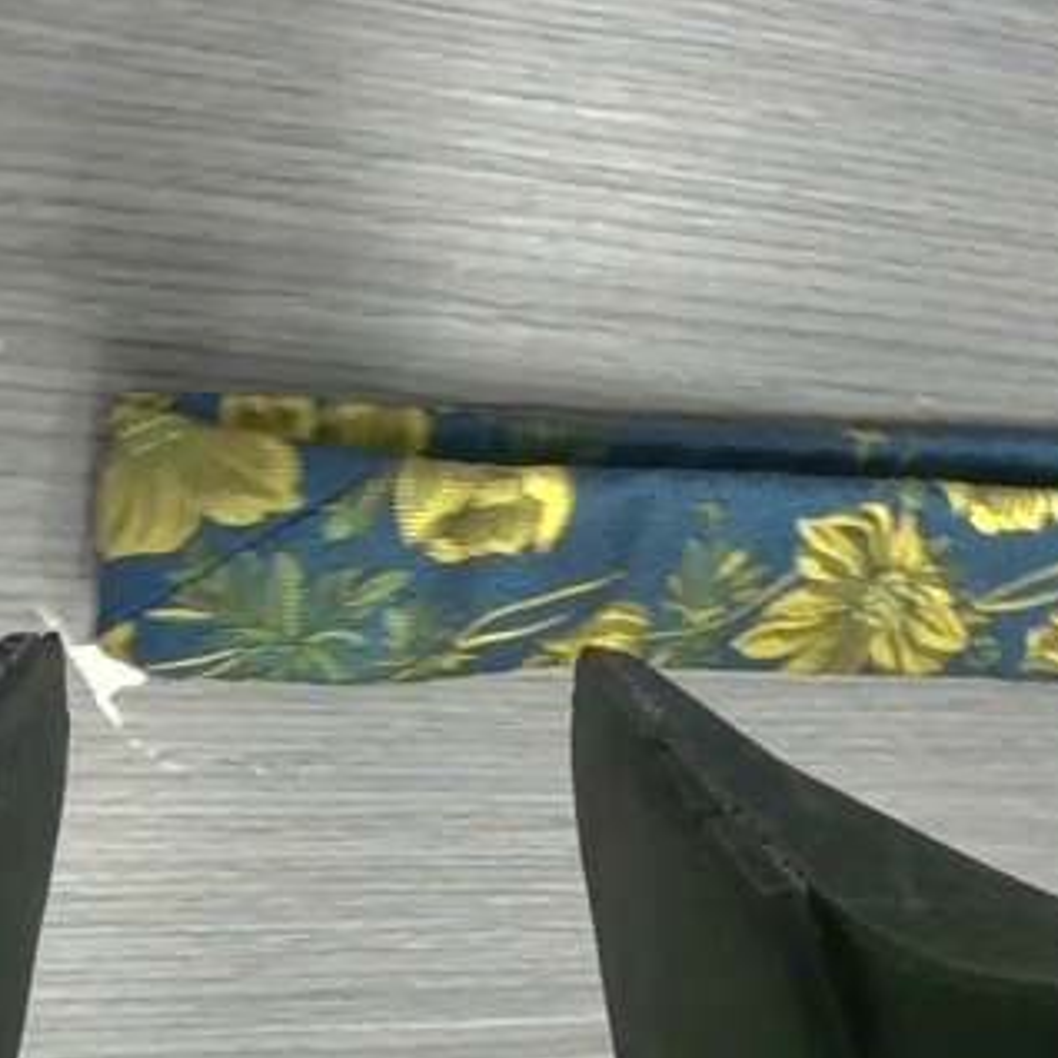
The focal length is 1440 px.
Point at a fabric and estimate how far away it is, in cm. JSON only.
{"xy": [341, 540], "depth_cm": 18.9}
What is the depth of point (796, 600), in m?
0.215
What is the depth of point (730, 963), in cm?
9.0
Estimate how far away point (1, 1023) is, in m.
0.123
